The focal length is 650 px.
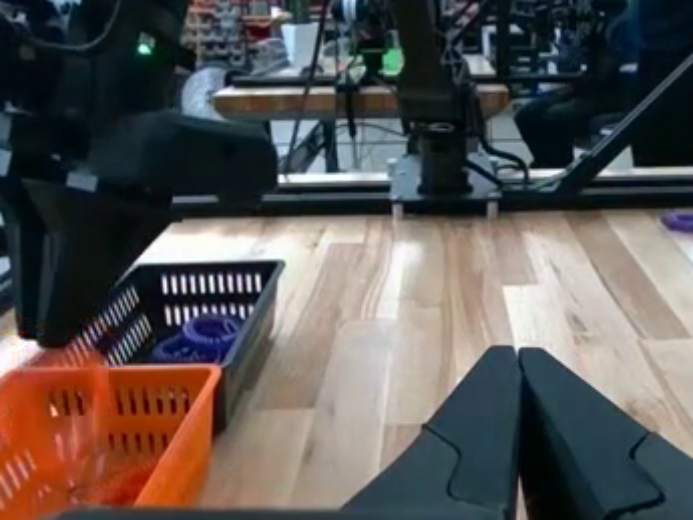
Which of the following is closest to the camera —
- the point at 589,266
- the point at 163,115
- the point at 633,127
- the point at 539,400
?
the point at 539,400

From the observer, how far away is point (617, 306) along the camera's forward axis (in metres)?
0.500

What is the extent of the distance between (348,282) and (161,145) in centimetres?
34.5

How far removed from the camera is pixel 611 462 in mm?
63

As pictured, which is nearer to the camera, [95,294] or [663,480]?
[663,480]

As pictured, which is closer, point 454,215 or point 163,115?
point 163,115

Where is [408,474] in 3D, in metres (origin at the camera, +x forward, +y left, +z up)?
(0.064, -0.006, -0.021)

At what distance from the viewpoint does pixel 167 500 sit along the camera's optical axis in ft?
0.996

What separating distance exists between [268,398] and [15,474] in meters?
0.137

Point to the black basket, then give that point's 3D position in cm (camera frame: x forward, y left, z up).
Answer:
(254, 268), at (50.3, 6.5, -0.6)

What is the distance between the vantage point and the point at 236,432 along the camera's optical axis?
40.0 cm

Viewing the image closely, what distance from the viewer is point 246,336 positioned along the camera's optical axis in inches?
17.05

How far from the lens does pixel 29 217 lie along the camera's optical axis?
30.3cm

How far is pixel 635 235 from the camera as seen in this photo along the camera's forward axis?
0.639 metres

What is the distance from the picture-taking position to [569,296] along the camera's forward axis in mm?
524

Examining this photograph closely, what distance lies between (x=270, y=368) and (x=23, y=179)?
222mm

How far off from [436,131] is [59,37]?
1.582ft

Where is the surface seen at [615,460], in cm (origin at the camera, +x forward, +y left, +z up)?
(6.3, -2.8, -2.1)
